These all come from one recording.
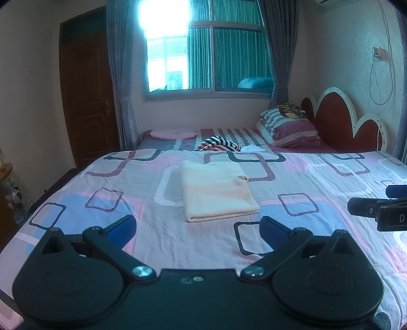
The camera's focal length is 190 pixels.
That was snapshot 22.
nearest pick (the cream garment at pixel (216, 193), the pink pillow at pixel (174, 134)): The cream garment.
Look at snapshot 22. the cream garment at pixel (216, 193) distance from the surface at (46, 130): 2504 millimetres.
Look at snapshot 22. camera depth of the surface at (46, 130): 1823 millimetres.
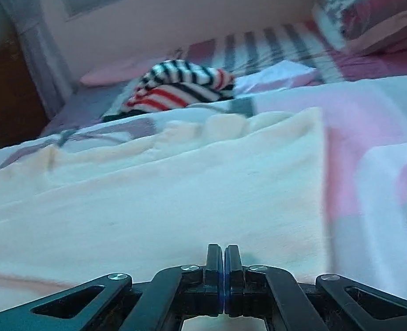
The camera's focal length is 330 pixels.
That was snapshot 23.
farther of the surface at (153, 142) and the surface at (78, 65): The surface at (78, 65).
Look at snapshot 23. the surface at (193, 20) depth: 1687 millimetres.
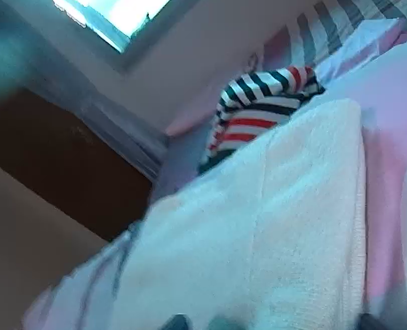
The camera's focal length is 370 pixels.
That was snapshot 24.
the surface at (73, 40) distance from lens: 1971 millimetres.
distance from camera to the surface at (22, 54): 1833 millimetres.
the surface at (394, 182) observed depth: 174 millimetres.
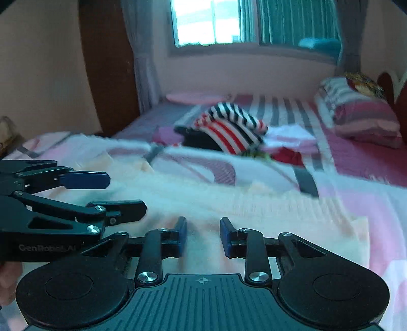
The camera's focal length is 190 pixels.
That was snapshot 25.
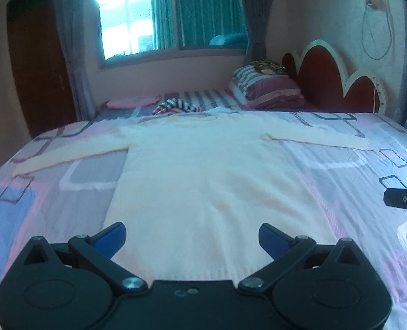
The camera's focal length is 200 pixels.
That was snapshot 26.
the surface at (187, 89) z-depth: 2077 millimetres.
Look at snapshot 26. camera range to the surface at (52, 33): 1394 millimetres.
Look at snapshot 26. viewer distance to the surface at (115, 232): 121 millimetres.
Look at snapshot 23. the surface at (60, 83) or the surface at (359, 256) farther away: The surface at (60, 83).
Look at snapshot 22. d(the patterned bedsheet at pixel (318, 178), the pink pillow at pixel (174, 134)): 1626 millimetres.
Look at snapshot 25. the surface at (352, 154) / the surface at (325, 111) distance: 449 millimetres.
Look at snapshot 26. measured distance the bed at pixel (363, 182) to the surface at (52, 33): 2695 millimetres.
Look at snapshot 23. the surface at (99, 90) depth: 1555 millimetres.
